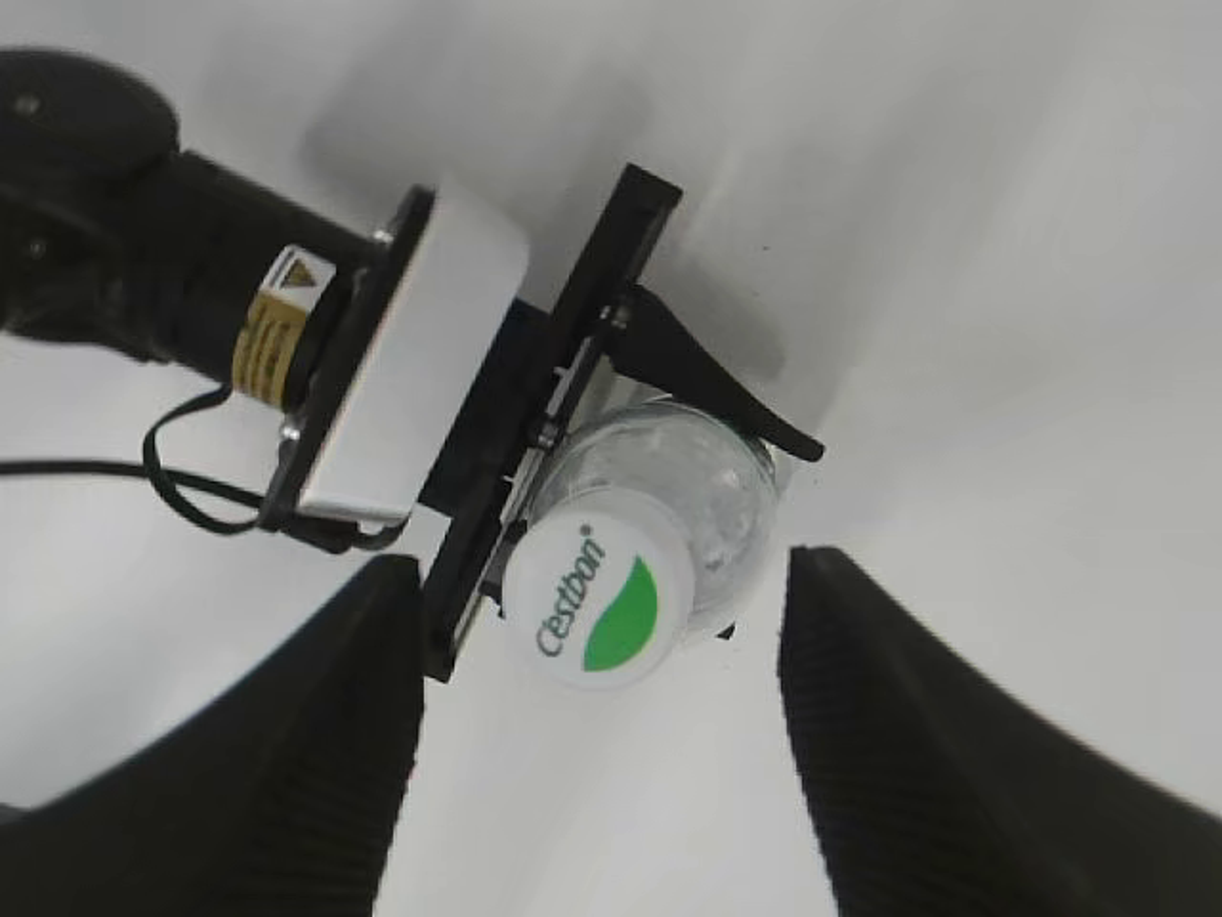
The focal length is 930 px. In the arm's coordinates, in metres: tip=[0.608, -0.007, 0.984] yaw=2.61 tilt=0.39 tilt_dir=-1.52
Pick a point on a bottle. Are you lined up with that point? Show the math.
Bottle: pixel (652, 514)
Where the gripper would land: (634, 578)
Error right in the picture ≈ 0.002 m
Error up in the picture ≈ 0.008 m
Picture right, in the arm's axes = (cos(yaw), sin(yaw)) = (cos(2.61), sin(2.61)) = (-0.862, 0.507)
Picture up, in the arm's axes = (-sin(yaw), cos(yaw)) = (-0.507, -0.862)
Move = error right * picture right + error up * picture up = 0.002 * (-0.862, 0.507) + 0.008 * (-0.507, -0.862) = (-0.006, -0.006) m
Target = tip + move = (0.608, -0.007) + (-0.006, -0.006) = (0.602, -0.013) m
Length of the move = sqrt((-0.006)^2 + (-0.006)^2) = 0.008 m
Lined up (within 0.02 m)? 0.008 < 0.02, so yes
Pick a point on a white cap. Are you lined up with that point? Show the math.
White cap: pixel (600, 577)
Where the gripper would land: (634, 578)
Error right in the picture ≈ -0.004 m
Error up in the picture ≈ 0.000 m
Picture right, in the arm's axes = (cos(yaw), sin(yaw)) = (cos(2.61), sin(2.61)) = (-0.862, 0.507)
Picture up, in the arm's axes = (-sin(yaw), cos(yaw)) = (-0.507, -0.862)
Move = error right * picture right + error up * picture up = -0.004 * (-0.862, 0.507) + 0.000 * (-0.507, -0.862) = (0.003, -0.002) m
Target = tip + move = (0.608, -0.007) + (0.003, -0.002) = (0.611, -0.009) m
Length of the move = sqrt(0.003^2 + (-0.002)^2) = 0.004 m
Lined up (within 0.02 m)? 0.004 < 0.02, so yes
